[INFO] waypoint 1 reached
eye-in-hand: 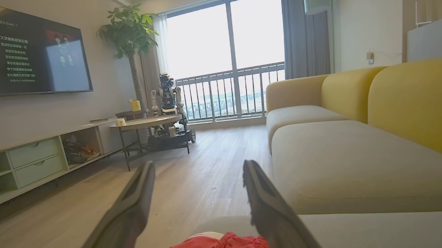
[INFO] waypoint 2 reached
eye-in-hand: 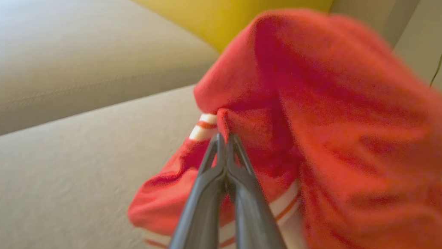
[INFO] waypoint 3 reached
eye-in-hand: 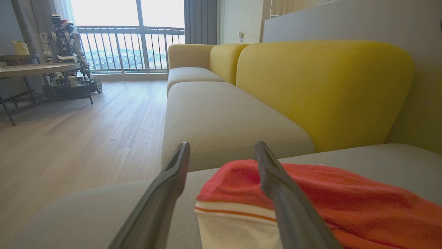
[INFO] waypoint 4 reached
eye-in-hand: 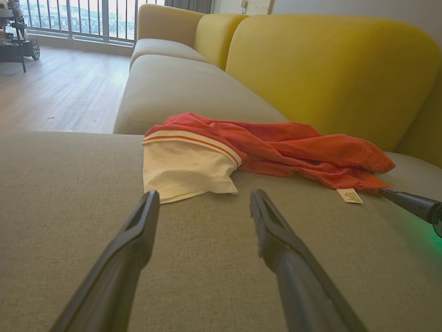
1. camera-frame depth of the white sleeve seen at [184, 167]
0.31m.
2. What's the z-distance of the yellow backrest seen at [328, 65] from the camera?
0.70m.
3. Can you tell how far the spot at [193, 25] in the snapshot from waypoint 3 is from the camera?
2.99m.
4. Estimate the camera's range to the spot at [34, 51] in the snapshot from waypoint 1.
1.86m.
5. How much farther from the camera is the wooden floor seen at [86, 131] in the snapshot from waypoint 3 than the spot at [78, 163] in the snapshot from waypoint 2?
1.13m.
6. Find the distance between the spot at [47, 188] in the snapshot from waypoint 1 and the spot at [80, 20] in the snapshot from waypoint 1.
1.93m.
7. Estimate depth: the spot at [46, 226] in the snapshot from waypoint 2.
0.15m.
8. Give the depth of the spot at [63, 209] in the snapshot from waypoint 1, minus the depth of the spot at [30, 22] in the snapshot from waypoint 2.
0.93m.
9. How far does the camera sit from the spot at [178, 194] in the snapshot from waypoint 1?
1.53m.
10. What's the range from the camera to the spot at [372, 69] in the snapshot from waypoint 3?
0.52m.
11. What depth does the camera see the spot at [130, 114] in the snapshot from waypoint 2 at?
0.26m.
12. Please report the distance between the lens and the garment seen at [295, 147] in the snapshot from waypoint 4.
0.39m.
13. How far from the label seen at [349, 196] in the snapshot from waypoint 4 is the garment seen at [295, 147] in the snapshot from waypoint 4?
0.11m.
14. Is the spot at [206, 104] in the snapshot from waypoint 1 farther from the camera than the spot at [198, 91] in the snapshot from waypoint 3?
Yes.
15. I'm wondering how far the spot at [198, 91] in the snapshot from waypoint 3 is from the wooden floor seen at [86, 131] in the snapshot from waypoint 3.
0.98m.
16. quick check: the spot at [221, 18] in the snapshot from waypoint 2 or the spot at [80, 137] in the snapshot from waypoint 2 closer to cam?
The spot at [80, 137] in the snapshot from waypoint 2.
